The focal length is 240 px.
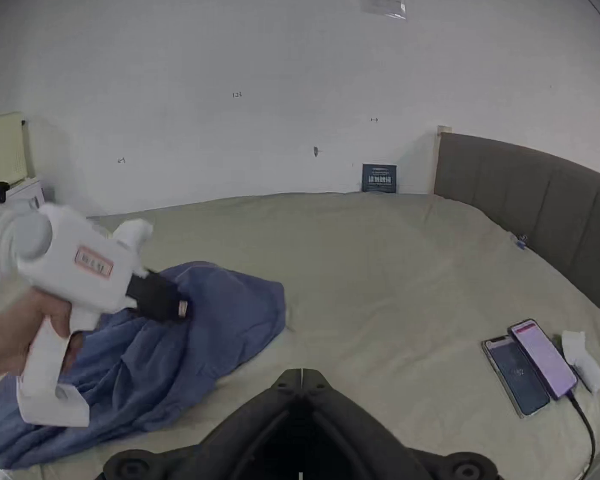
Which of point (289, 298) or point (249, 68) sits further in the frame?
point (249, 68)

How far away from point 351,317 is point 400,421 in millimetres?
180

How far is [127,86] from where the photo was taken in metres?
0.847

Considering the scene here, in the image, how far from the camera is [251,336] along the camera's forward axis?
0.314 m

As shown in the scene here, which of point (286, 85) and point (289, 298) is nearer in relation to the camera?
point (289, 298)

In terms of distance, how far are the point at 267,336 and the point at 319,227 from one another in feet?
1.365

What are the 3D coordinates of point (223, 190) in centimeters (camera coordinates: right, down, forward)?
(-36.2, -23.9, 111.2)

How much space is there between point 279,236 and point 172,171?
2.518 feet

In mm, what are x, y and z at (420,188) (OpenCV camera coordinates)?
(624, -279, 1159)

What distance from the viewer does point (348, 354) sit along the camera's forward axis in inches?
12.00

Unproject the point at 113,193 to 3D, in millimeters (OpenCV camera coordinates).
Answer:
(-1000, -278, 1059)

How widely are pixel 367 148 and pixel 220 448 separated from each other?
118.3 centimetres

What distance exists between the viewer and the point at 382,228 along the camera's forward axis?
0.664 metres

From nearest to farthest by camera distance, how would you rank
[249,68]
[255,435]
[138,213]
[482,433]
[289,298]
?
[255,435] → [482,433] → [289,298] → [249,68] → [138,213]

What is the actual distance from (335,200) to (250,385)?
2.552ft

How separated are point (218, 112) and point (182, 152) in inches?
9.65

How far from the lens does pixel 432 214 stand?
2.432 ft

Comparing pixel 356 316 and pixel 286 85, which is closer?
pixel 356 316

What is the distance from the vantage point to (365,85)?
3.111 ft

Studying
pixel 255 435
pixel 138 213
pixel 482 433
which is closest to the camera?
pixel 255 435

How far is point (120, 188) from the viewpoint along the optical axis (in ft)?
3.451

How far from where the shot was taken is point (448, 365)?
10.58 inches

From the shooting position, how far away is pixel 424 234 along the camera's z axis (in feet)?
1.999
